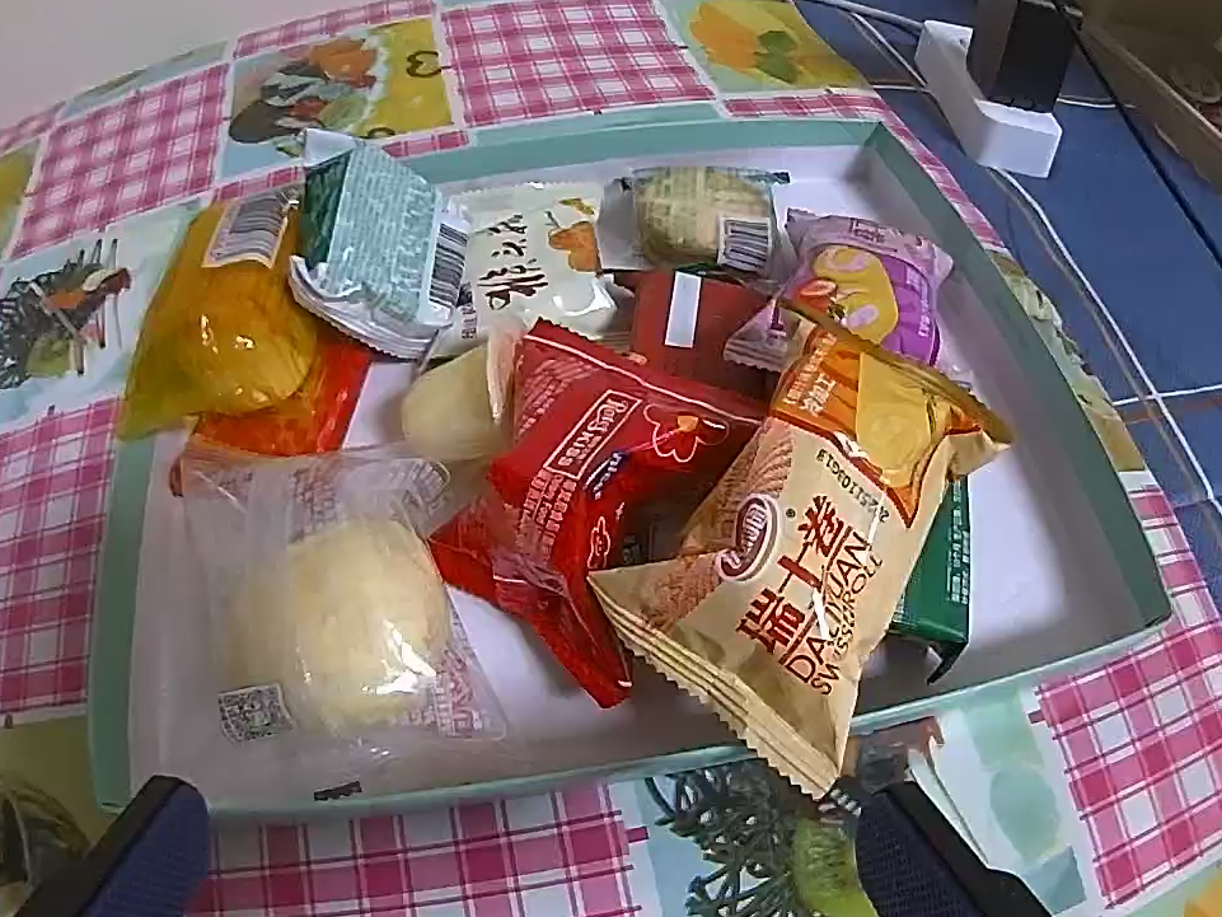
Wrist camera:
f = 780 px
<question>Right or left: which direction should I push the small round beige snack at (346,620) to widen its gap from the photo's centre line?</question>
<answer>left</answer>
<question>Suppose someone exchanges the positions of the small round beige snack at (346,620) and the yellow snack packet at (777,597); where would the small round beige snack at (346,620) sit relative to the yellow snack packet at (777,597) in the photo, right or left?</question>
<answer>right</answer>
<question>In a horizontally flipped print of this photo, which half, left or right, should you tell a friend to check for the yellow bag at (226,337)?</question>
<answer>right</answer>
